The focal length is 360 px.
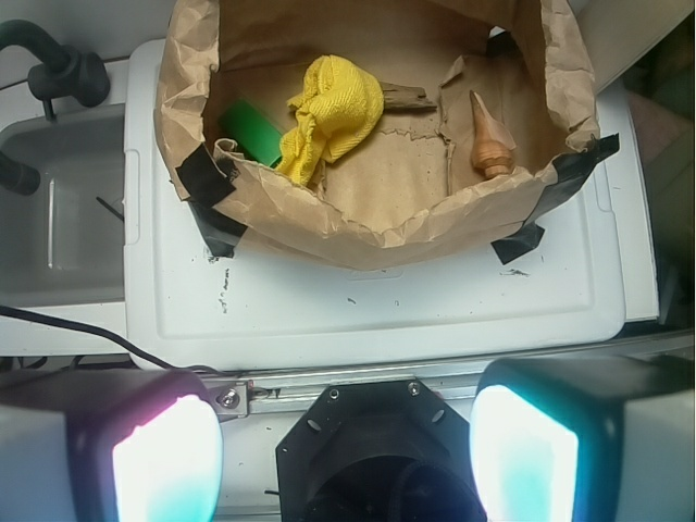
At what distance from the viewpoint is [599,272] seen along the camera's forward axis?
287 millimetres

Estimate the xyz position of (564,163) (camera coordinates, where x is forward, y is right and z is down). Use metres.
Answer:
(0.176, 0.119, -0.052)

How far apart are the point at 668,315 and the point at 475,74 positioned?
10.46 inches

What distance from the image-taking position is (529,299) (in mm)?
287

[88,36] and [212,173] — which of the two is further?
[88,36]

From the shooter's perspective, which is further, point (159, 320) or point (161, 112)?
point (159, 320)

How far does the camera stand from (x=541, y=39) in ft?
0.661

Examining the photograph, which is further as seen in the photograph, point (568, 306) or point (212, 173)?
point (568, 306)

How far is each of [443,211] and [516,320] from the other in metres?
0.153

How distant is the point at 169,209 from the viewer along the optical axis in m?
0.305

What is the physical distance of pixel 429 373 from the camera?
0.286 m

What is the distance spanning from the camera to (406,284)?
0.292 metres

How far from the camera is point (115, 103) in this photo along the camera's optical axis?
32.8cm

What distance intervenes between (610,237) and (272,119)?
0.999 feet

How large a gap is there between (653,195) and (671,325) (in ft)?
0.377

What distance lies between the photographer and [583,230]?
290mm

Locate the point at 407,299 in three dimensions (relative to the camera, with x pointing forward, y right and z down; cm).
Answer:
(29.1, 6.2, 2.7)

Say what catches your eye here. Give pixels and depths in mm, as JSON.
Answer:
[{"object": "white plastic lid", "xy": [435, 311], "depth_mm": 290}, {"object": "grey tub", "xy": [66, 216], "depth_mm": 341}]
